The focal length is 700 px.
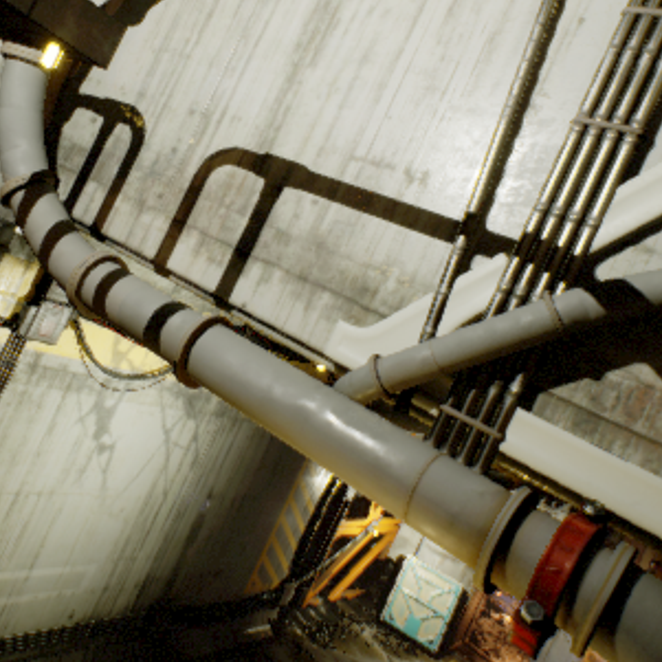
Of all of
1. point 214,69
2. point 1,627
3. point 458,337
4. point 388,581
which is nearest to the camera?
point 458,337

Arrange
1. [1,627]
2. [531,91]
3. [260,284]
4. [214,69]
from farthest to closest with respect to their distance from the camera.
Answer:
[1,627] → [214,69] → [260,284] → [531,91]

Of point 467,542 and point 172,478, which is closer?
point 467,542

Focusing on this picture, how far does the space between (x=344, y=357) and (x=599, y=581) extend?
6.98 ft

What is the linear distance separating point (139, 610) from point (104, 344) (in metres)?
6.15

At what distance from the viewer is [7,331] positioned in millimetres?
8445

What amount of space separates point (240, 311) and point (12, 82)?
345cm

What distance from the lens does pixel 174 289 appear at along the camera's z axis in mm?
10701

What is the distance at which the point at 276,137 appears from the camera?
629 centimetres

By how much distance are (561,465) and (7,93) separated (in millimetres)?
5948

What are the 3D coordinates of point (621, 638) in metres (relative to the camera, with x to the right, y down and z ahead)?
(1.36, 1.45, 4.15)

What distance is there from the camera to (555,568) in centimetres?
423

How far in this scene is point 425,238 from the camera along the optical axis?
5.53 metres

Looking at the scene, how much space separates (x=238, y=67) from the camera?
6639 mm

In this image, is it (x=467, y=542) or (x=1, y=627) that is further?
(x=1, y=627)

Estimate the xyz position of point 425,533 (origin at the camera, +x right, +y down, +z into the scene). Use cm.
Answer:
(50, 116, 471)

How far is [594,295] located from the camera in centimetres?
461

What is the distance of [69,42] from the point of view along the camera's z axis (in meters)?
2.86

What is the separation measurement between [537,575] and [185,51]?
5.64 meters

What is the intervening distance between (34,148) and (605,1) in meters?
5.27

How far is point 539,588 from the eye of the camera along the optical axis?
14.0 feet

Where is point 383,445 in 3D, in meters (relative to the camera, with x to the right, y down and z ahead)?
(0.28, 0.68, 4.83)

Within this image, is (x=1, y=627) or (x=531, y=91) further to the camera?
(x=1, y=627)
